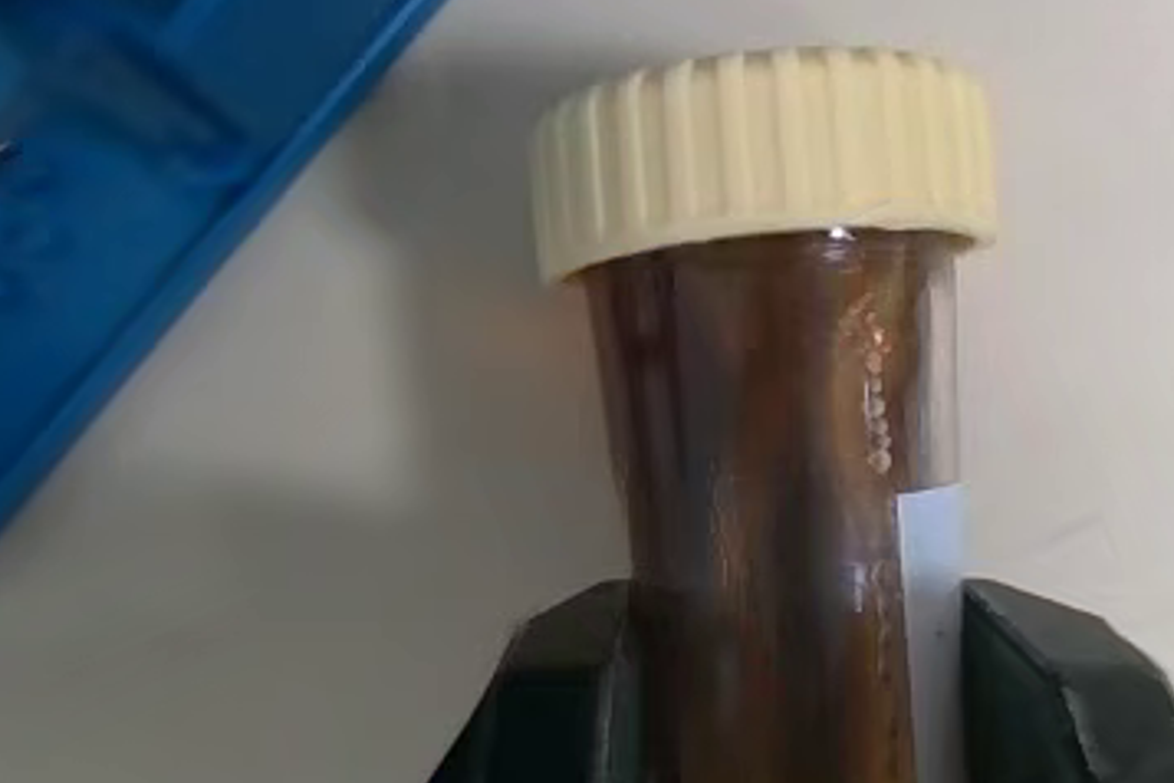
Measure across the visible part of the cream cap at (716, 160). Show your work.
Physical span ≈ 3.1 cm
Endpoints: (529, 176), (991, 138)
Apparent span = sqrt((991 - 529)^2 + (176 - 138)^2) = 464 px
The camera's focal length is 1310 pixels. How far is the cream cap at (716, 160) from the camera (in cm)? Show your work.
Distance from the camera = focal length * physical span / apparent span = 1310 * 3.1 / 464 = 8.8 cm
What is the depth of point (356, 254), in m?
0.109
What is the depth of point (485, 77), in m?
0.108
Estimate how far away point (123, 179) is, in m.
0.099
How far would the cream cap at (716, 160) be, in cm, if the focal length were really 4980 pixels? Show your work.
Distance from the camera = focal length * physical span / apparent span = 4980 * 3.1 / 464 = 33.3 cm
